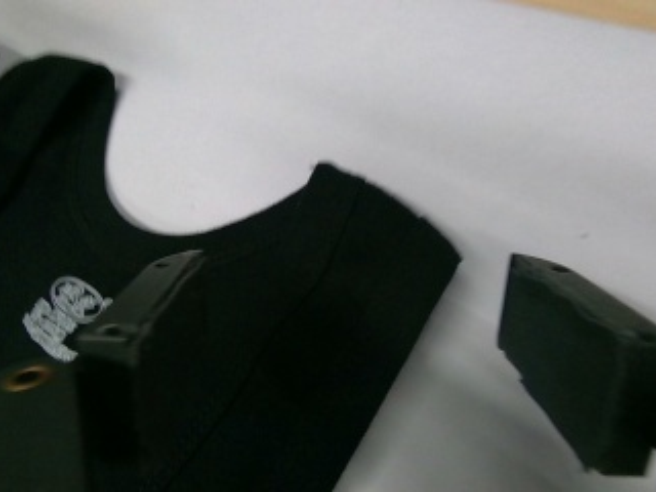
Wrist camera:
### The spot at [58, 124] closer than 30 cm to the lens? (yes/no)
yes

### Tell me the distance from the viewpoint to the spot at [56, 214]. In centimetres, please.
around 16.1 cm

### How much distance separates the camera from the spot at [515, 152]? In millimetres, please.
around 140 mm

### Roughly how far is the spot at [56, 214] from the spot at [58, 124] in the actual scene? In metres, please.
around 0.046 m

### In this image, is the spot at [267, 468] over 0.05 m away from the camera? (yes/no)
yes

